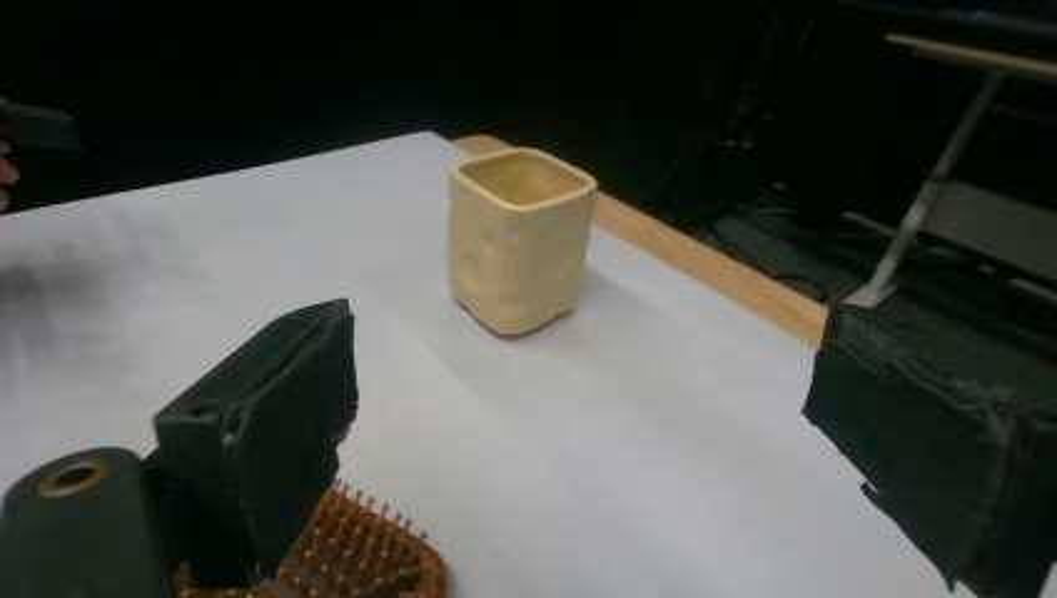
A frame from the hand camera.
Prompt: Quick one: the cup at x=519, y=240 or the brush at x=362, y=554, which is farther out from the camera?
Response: cup

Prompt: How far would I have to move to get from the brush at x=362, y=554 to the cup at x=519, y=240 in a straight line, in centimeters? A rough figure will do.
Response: 20

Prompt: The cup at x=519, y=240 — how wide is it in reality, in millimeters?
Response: 97

